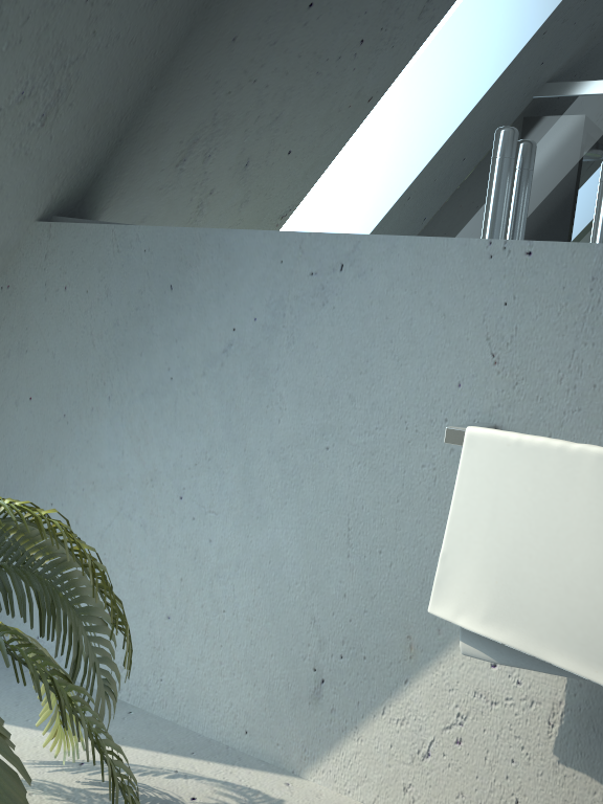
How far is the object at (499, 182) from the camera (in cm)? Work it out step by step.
Edges: (507, 126), (493, 239)
True span ≈ 23.0 cm
Span in the image = √((507 − 493)² + (239 − 126)²) = 114 px
Focal length ≈ 930 px
Depth = focal length × true span ÷ span in the image = 930 × 23.0 ÷ 114 = 187.6 cm
